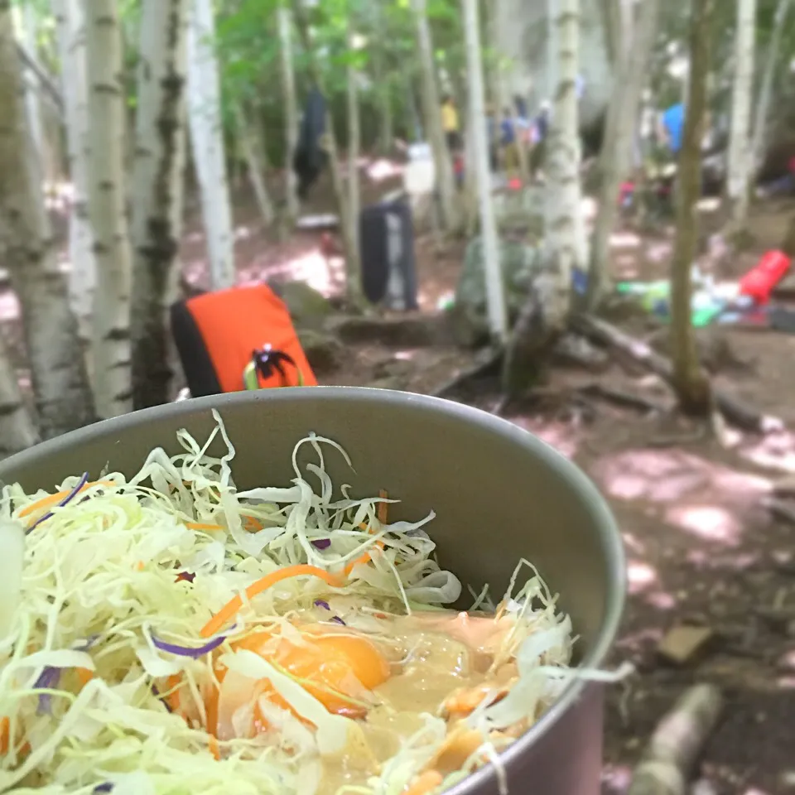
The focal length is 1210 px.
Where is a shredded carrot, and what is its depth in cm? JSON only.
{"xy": [263, 586], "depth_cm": 28.2}
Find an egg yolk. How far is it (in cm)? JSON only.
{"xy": [315, 671], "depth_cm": 26.8}
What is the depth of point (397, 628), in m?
0.29
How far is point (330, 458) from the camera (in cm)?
31.4
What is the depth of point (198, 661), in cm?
26.5
